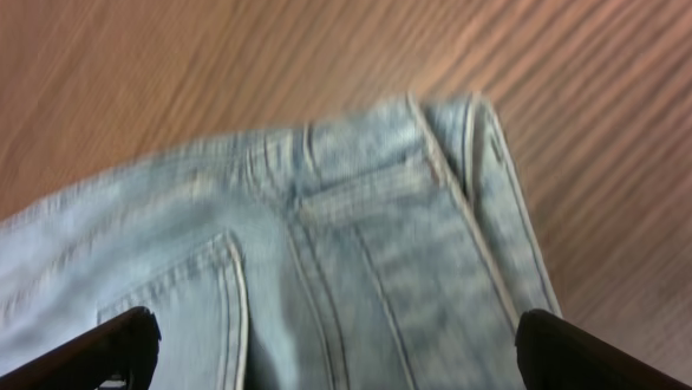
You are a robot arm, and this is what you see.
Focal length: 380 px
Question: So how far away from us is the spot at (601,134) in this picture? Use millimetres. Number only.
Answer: 149

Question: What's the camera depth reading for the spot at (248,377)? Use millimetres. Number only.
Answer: 198

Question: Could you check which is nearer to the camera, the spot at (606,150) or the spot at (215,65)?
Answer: spot at (606,150)

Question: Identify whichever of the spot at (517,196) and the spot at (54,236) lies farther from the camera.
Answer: spot at (54,236)

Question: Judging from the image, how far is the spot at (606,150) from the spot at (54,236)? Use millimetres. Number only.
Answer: 322

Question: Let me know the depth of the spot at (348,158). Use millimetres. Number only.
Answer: 184

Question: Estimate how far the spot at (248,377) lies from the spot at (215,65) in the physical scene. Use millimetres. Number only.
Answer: 170

